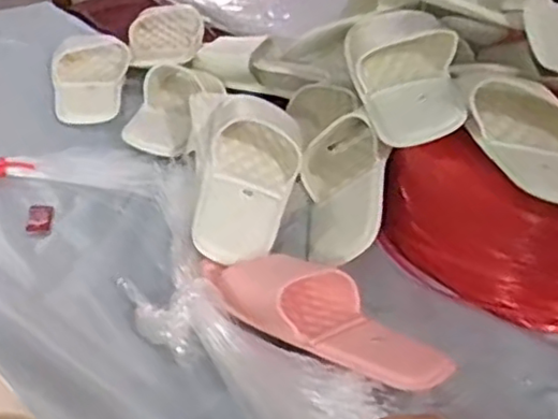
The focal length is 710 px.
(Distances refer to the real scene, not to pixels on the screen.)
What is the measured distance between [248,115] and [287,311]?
0.253m

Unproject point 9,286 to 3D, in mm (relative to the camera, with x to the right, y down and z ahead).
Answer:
(-234, 67, 603)

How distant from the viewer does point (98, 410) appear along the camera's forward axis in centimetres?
51.5

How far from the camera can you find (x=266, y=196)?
72.0 centimetres

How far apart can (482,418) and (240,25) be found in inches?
31.41

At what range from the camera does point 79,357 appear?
55.2cm

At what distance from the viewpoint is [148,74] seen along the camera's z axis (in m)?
0.915

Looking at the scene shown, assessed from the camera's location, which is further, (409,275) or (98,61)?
(98,61)

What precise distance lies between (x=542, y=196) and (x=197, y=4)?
2.520 feet

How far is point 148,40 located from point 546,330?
2.305 ft

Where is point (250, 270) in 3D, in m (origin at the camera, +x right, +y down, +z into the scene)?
(-0.027, 0.056, 0.656)

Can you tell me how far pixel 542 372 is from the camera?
2.087ft

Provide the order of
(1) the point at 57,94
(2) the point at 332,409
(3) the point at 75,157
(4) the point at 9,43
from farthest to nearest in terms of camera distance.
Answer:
(4) the point at 9,43, (1) the point at 57,94, (3) the point at 75,157, (2) the point at 332,409

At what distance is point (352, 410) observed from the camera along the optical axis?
1.692 feet

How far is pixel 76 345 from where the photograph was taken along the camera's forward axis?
22.13 inches

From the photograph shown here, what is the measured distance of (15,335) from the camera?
564 millimetres

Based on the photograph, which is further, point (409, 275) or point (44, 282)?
point (409, 275)

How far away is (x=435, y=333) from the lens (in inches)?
25.63

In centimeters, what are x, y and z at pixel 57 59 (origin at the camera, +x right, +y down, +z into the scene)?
(-30.2, -20.4, 95.1)

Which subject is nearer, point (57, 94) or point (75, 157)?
point (75, 157)

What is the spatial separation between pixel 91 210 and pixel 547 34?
535mm

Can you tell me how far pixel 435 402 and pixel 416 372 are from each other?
5.6 centimetres

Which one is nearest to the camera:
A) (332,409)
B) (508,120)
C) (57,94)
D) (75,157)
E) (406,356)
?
(332,409)
